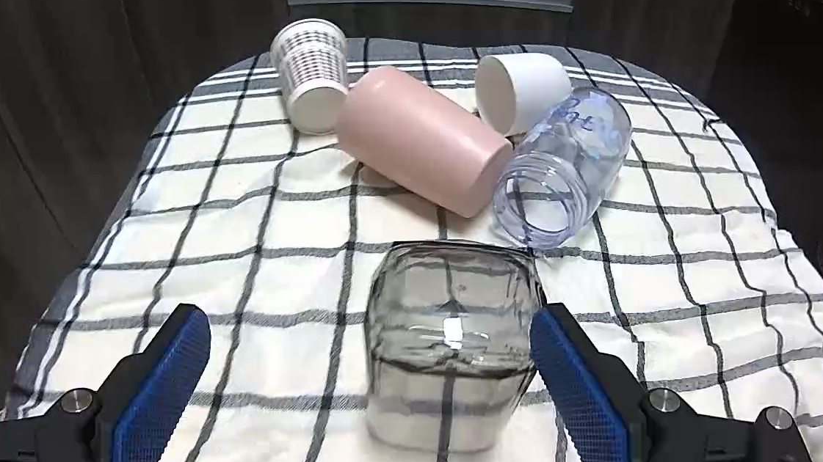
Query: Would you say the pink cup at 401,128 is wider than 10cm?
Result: no
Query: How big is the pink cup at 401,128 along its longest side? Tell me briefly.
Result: My estimate is 11.4cm.
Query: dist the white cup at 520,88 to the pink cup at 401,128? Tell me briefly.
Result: Roughly 10.7cm.
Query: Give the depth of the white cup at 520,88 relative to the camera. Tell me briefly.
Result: 32.6cm.
